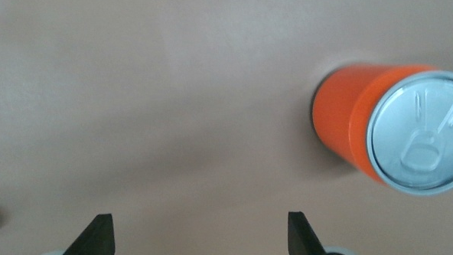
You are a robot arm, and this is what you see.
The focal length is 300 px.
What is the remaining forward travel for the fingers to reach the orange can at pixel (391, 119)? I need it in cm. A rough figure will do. I'd say 22 cm.
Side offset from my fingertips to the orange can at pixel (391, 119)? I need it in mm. That's 234 mm right.
